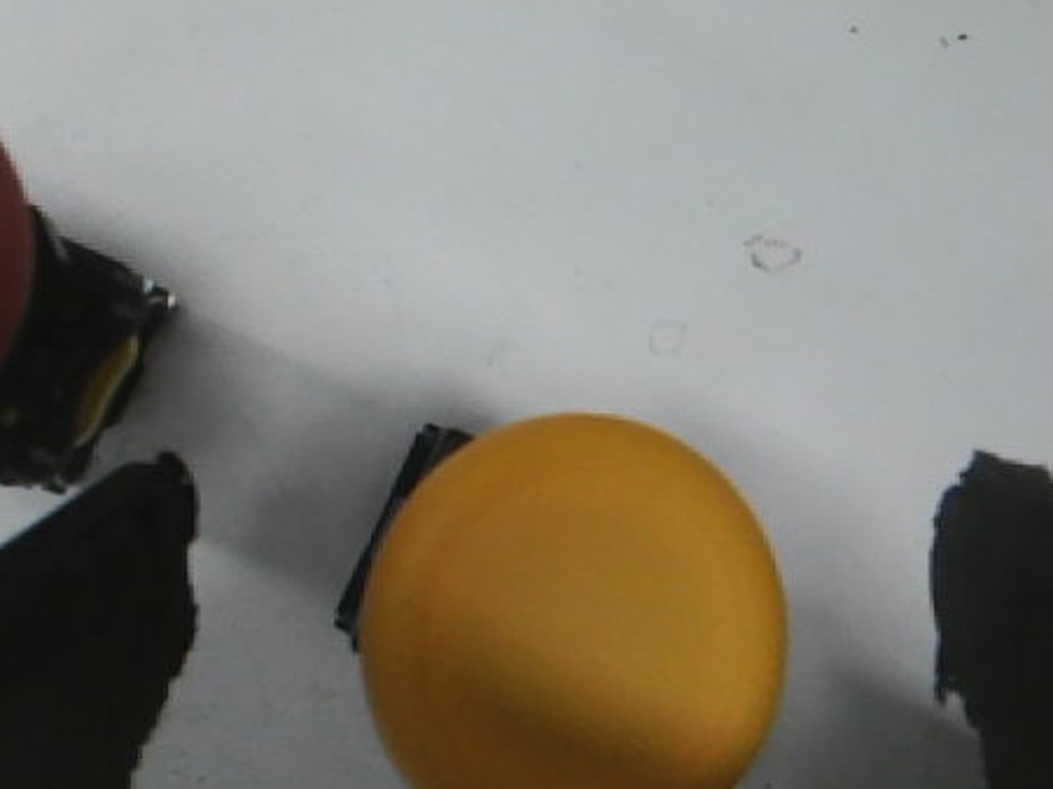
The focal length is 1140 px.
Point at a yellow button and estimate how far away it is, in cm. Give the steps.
Position in the image: (575, 638)
Endpoints: (363, 669), (786, 609)
Size in pixels = sqrt((786 - 363)^2 + (669 - 609)^2) = 427 px
Physical size: about 3.9 cm
Depth = focal length * physical size / size in pixels = 1140 * 3.9 / 427 = 10.4 cm
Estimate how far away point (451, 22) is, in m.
0.188
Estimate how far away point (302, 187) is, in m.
0.179
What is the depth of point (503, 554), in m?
0.102
